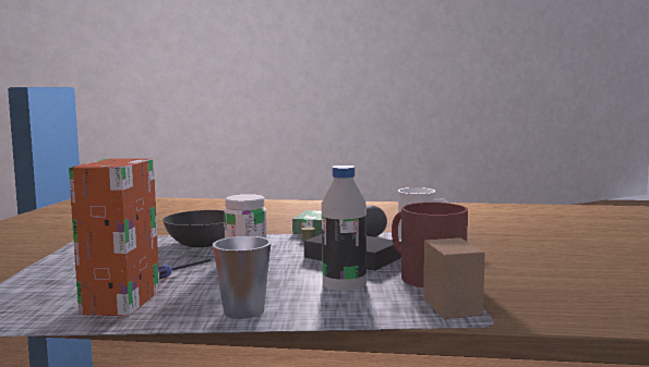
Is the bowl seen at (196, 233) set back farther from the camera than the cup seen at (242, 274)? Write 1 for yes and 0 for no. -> 1
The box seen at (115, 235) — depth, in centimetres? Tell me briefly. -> It's about 70.9 cm away.
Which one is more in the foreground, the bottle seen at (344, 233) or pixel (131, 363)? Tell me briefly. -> The bottle seen at (344, 233) is closest.
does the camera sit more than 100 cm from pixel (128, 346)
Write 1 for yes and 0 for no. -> 1
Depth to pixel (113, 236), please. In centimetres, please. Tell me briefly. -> Roughly 70.9 cm from the viewpoint.
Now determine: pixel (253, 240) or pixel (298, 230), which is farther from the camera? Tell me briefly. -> The farther one is pixel (298, 230).
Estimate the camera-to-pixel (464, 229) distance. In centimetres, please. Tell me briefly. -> Maybe 79.7 cm.
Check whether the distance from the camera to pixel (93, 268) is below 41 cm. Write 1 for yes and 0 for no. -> 0
